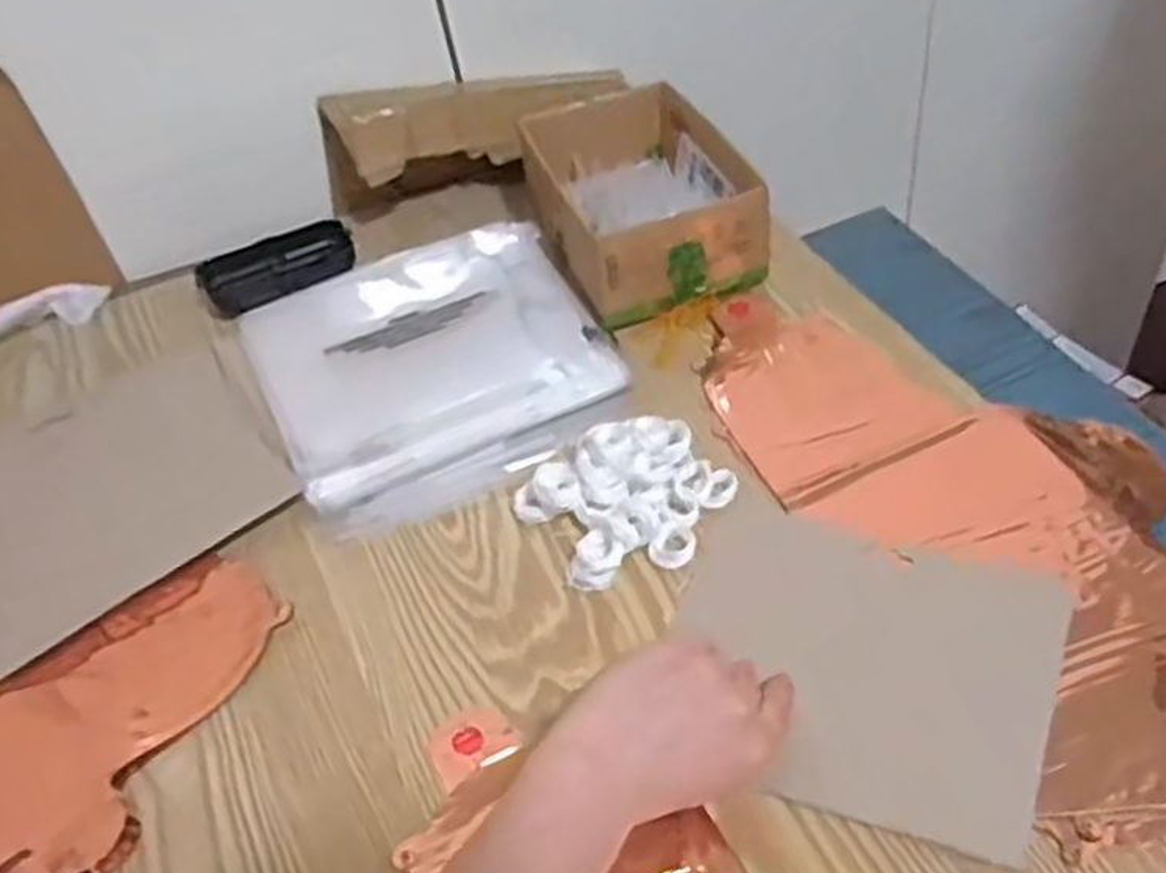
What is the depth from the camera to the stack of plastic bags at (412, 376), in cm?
65.2
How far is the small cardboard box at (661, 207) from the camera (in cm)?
71.5
